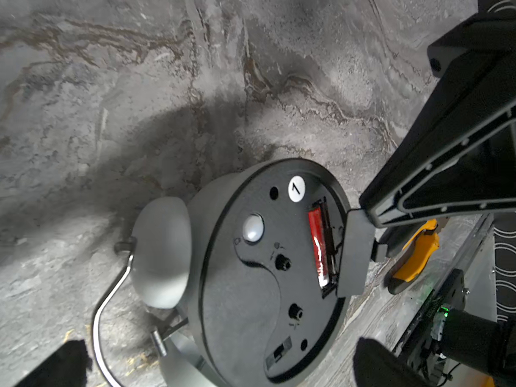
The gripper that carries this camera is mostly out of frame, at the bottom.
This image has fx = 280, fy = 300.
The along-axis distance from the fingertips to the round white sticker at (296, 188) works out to 0.075 metres.
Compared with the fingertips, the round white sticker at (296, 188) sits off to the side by 0.039 metres right.
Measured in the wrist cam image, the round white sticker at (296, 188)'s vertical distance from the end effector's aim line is 0.023 metres up.
